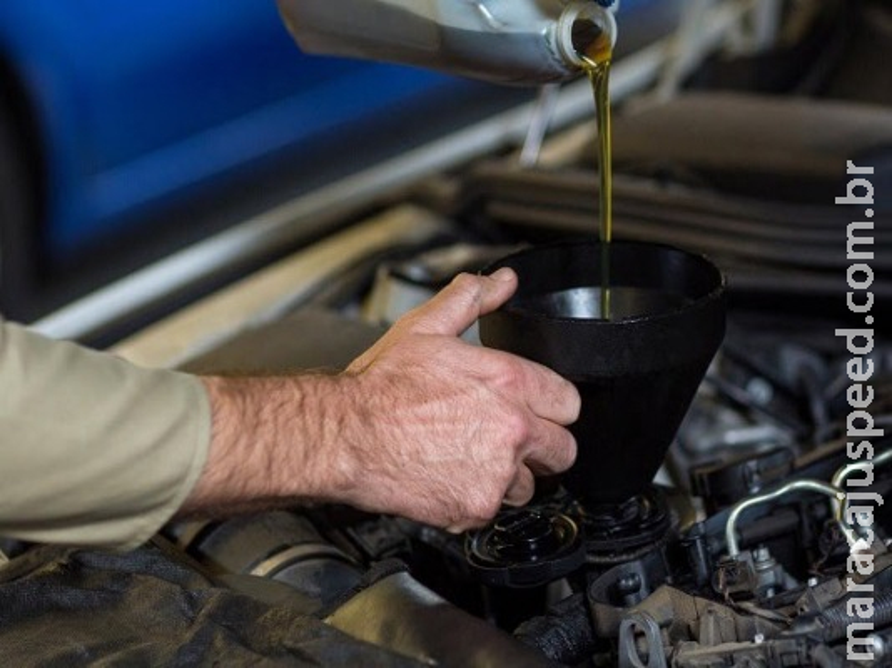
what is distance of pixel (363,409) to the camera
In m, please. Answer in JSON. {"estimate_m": 1.115}
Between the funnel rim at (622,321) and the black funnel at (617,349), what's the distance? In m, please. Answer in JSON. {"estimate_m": 0.016}
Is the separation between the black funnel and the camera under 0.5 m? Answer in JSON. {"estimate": false}
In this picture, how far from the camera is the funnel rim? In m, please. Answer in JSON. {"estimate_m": 1.071}
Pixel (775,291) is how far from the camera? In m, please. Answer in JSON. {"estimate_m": 1.516}
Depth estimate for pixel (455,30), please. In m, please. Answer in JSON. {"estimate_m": 1.176}
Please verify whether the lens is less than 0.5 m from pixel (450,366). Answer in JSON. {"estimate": false}
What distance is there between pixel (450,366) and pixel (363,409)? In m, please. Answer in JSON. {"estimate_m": 0.050}
